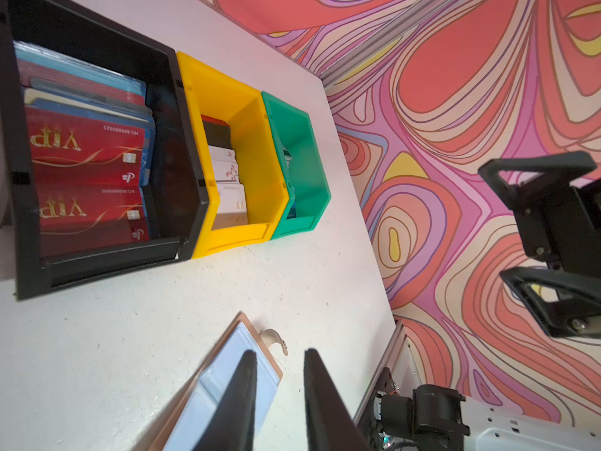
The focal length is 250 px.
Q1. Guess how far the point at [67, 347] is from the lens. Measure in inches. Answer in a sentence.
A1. Seen from the camera, the point at [67, 347] lies at a depth of 7in.

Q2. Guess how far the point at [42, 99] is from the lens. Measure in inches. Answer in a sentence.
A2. Seen from the camera, the point at [42, 99] lies at a depth of 7in.

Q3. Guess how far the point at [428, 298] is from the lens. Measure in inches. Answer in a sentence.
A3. Seen from the camera, the point at [428, 298] lies at a depth of 29in.

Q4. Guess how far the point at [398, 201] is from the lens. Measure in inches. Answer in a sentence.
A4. Seen from the camera, the point at [398, 201] lies at a depth of 29in.

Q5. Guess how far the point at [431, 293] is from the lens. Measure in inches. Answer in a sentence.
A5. Seen from the camera, the point at [431, 293] lies at a depth of 29in.

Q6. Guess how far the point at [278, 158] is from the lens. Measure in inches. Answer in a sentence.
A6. Seen from the camera, the point at [278, 158] lies at a depth of 13in.

